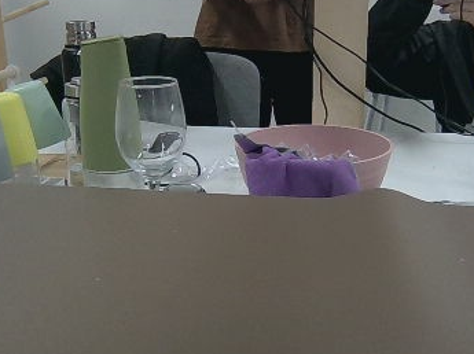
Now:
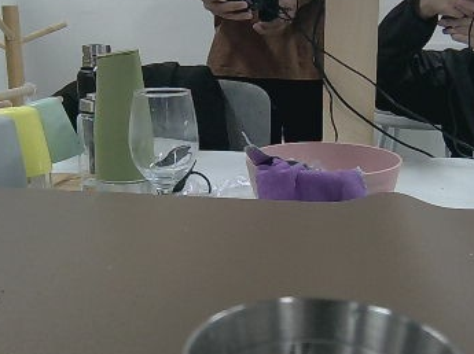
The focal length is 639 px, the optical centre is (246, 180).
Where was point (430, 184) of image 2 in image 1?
[420, 163]
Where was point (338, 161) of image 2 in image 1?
[328, 145]
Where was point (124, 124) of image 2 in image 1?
[110, 113]
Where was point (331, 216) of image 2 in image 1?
[322, 214]
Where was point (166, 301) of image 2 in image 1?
[156, 318]
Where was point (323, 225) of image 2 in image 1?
[314, 226]
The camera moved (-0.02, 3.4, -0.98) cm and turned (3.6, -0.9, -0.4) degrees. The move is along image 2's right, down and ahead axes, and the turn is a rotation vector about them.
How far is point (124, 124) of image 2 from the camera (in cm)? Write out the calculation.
In image 1: (110, 113)
Lens distortion: small
Without the rotation = (110, 113) rotated by (-3.6, 0.9, 0.4) degrees = (121, 153)
Parallax in y = 153 - 124 = 29 px
Pixels from centre = 153 - 180 = -27 px
Depth = (focal length * move down - pixels from centre * move ahead) / parallax = (639 * 3.4 - (-27) * (-0.98)) / 29 = (2172.6 - 26.46) / 29 = 2146.14 / 29 = 74.0 cm
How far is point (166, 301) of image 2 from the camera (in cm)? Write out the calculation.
In image 1: (156, 318)
Lens distortion: small
Without the rotation = (156, 318) rotated by (-3.6, 0.9, 0.4) degrees = (164, 360)
Parallax in y = 360 - 301 = 59 px
Pixels from centre = 360 - 180 = 180 px
Depth = (focal length * move down - pixels from centre * move ahead) / parallax = (639 * 3.4 - 180 * (-0.98)) / 59 = (2172.6 - (-176.4)) / 59 = 2349 / 59 = 39.8 cm
